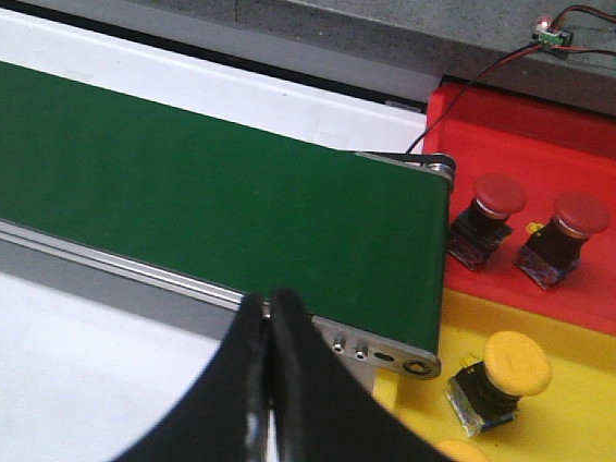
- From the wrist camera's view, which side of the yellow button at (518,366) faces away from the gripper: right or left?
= right
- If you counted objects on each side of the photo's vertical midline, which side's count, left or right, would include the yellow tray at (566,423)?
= right
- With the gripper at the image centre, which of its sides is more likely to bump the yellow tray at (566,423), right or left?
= right
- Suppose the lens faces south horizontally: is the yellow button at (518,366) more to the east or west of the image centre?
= west
